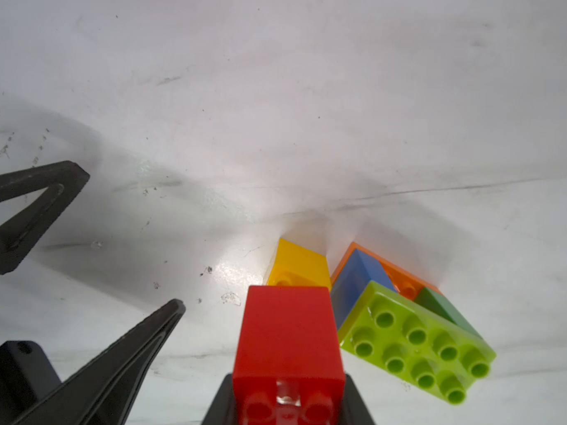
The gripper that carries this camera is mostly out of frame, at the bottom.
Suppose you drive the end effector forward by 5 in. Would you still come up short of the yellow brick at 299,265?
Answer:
no
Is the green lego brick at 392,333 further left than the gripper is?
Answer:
no
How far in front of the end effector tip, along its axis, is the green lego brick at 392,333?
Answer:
roughly 3.0 cm
